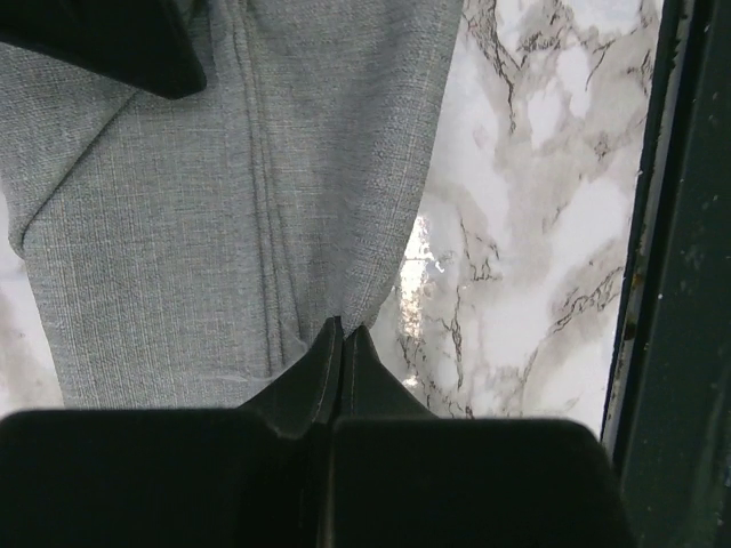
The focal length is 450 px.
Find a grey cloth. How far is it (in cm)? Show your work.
Location: (191, 233)
Opposite edges: (9, 203), (417, 203)
Apparent size = 417 - 9 = 408 px
Actual size ~ 13.3 cm
Distance = focal length * actual size / apparent size = 450 * 13.3 / 408 = 14.7 cm
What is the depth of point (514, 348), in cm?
20.3
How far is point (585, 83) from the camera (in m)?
0.181
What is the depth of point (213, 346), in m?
0.171
